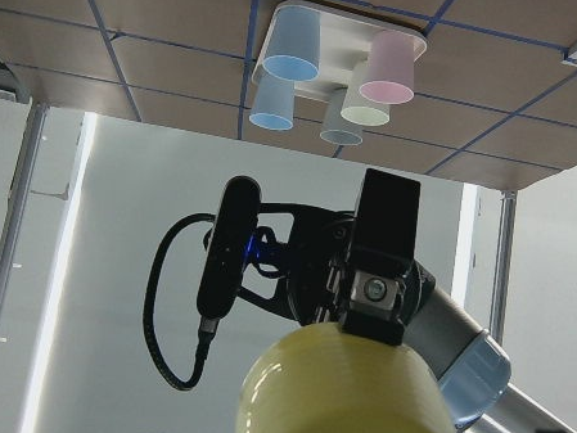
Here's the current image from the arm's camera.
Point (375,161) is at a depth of 58.2 in.
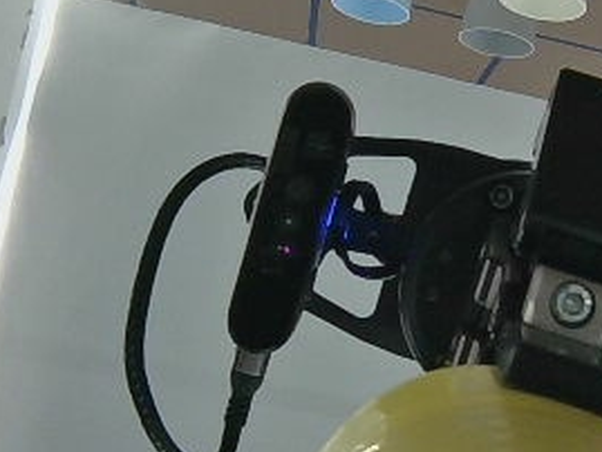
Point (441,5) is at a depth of 46.9 in.
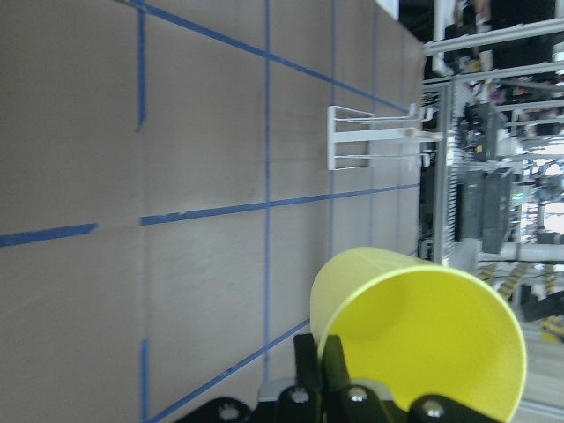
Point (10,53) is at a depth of 13.5 in.
